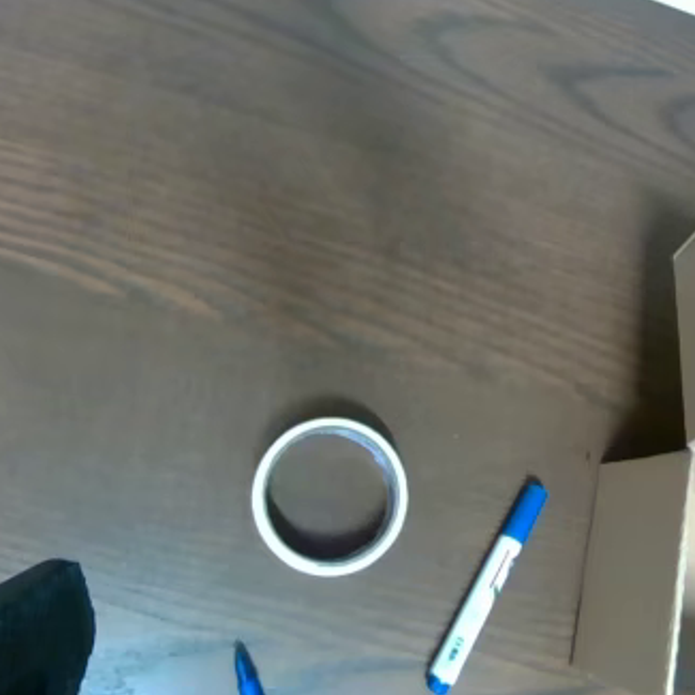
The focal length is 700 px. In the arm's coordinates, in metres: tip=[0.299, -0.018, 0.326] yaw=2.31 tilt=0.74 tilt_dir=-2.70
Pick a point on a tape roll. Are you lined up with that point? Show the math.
Tape roll: pixel (330, 426)
Going straight down, the gripper lands at: (254, 542)
Error right in the picture ≈ 0.041 m
Error up in the picture ≈ 0.068 m
Picture right, in the arm's axes = (cos(yaw), sin(yaw)) = (cos(2.31), sin(2.31)) = (-0.674, 0.739)
Picture up, in the arm's axes = (-sin(yaw), cos(yaw)) = (-0.739, -0.674)
Move = error right × picture right + error up × picture up = 0.041 × (-0.674, 0.739) + 0.068 × (-0.739, -0.674) = (-0.078, -0.016) m
New position = tip + move = (0.299, -0.018) + (-0.078, -0.016) = (0.221, -0.034) m
Length of the move = √((-0.078)² + (-0.016)²) = 0.080 m
Lined up (within 0.02 m)? 0.080 ≥ 0.02, so no
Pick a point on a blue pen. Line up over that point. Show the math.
Blue pen: pixel (450, 659)
Going straight down, the gripper lands at: (254, 542)
Error right in the picture ≈ 0.118 m
Error up in the picture ≈ -0.067 m
Picture right, in the arm's axes = (cos(yaw), sin(yaw)) = (cos(2.31), sin(2.31)) = (-0.674, 0.739)
Picture up, in the arm's axes = (-sin(yaw), cos(yaw)) = (-0.739, -0.674)
Move = error right × picture right + error up × picture up = 0.118 × (-0.674, 0.739) + (-0.067) × (-0.739, -0.674) = (-0.030, 0.132) m
New position = tip + move = (0.299, -0.018) + (-0.030, 0.132) = (0.269, 0.114) m
Length of the move = √((-0.030)² + 0.132²) = 0.135 m
Lined up before the move (within 0.02 m)? 0.135 ≥ 0.02, so no
